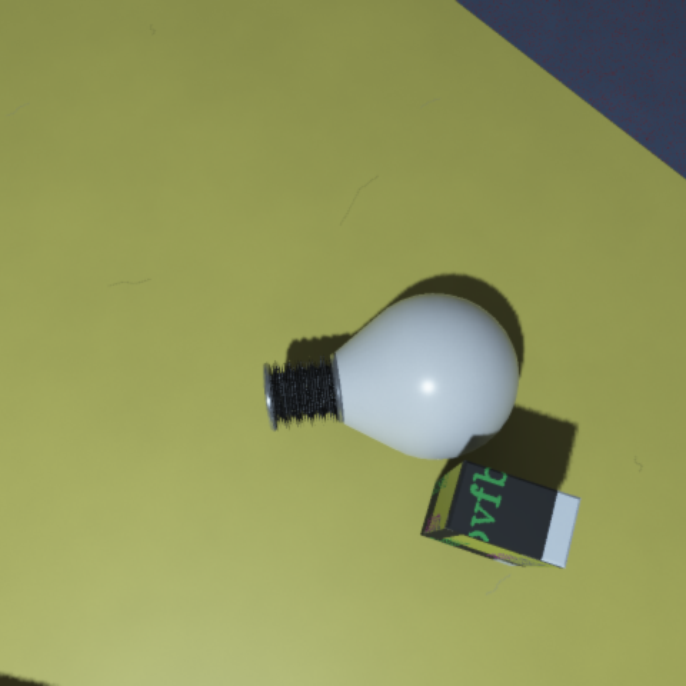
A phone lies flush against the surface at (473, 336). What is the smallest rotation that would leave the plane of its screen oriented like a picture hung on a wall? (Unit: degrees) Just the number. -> 67
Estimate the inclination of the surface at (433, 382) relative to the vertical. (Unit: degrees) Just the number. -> 70
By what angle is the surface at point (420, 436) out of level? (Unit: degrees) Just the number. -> 61
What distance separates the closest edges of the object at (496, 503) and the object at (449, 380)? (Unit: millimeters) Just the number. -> 5
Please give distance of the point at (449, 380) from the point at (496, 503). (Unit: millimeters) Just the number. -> 41
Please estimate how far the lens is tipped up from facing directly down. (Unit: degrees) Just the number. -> 17
